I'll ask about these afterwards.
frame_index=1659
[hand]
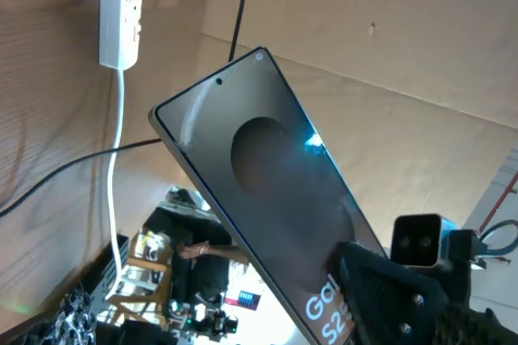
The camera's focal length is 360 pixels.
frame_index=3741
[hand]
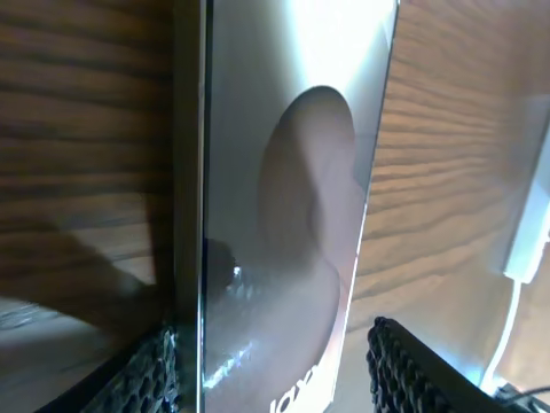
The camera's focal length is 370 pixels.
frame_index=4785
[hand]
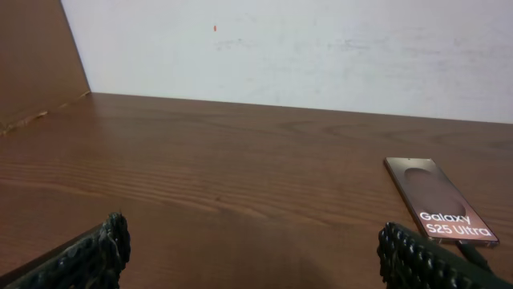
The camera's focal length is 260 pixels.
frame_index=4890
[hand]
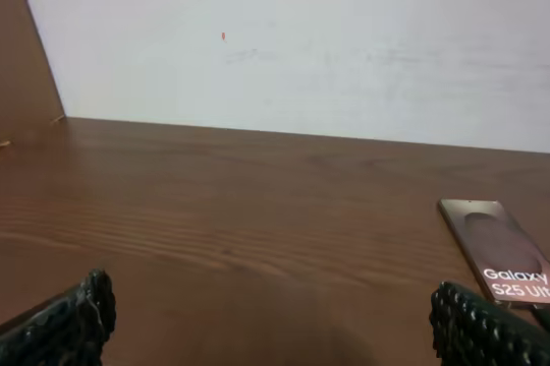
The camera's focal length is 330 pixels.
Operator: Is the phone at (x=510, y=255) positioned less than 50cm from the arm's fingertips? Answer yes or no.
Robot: Yes.
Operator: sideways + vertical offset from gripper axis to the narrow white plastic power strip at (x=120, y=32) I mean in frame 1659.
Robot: Left: 17.4cm, up: 6.4cm.
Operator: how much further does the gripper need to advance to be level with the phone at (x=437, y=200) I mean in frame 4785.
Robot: 20.2cm.
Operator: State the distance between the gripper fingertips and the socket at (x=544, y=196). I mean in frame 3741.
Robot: 41.2cm.
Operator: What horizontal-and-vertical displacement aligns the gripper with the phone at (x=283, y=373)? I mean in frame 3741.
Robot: Right: 0.2cm, down: 2.5cm.
